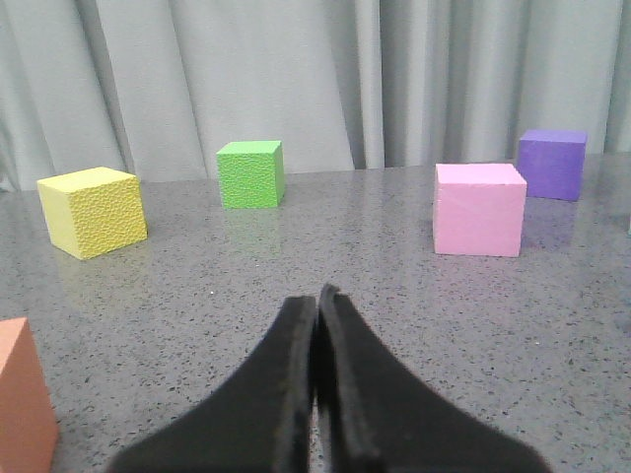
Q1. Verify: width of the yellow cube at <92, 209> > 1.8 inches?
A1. Yes.

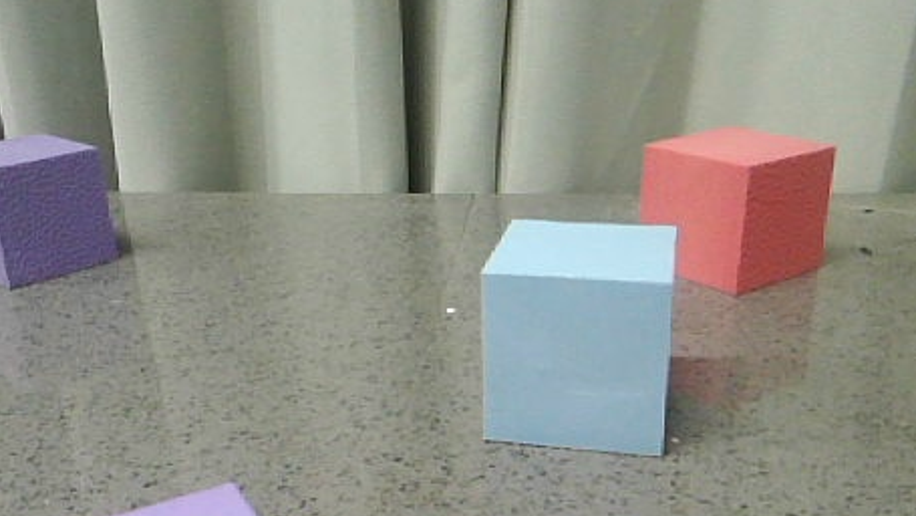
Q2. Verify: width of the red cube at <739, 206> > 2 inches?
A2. Yes.

